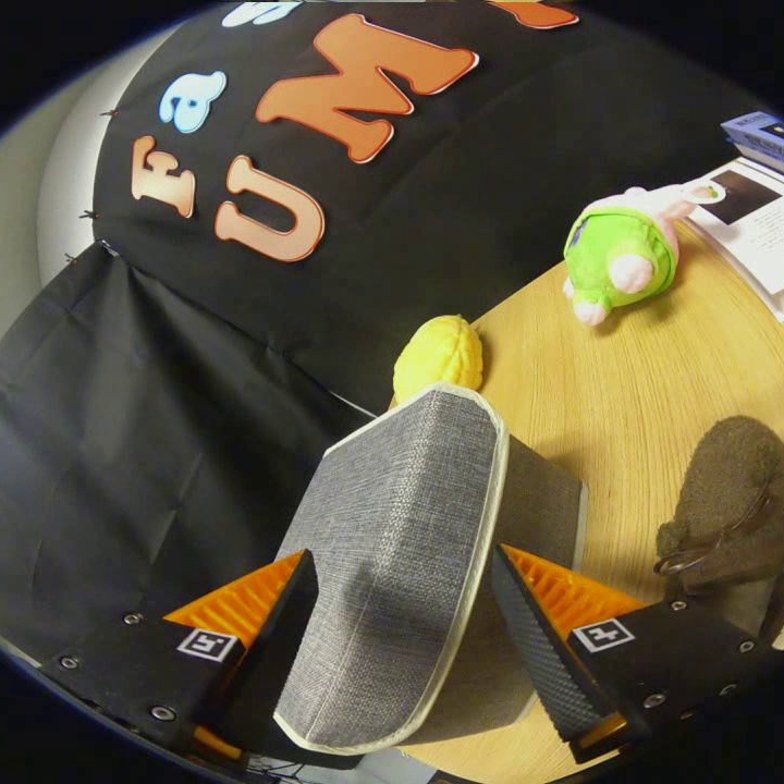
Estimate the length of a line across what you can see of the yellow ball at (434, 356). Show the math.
True span ≈ 12.6 cm
Endpoints: (395, 363), (481, 348)
Span in pixels = √((481 - 395)² + (363 - 348)²) = 87 px
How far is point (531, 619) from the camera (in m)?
0.089
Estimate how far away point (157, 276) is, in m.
0.977
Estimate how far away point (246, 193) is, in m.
0.631
